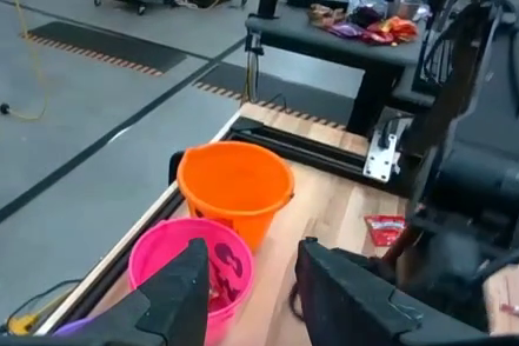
Operator: Tell me the sideways distance I'd have to cover to line up with the pink bucket at (x=223, y=273).
Robot: left 0.7 centimetres
Operator: How far does the hand have to reach forward to get level with the pink bucket at (x=223, y=273)?
Robot: ~35.7 centimetres
Operator: Looking at this wrist-camera photo, should the end effector go up or down to be pointed right at the pink bucket at (x=223, y=273)?
Robot: down
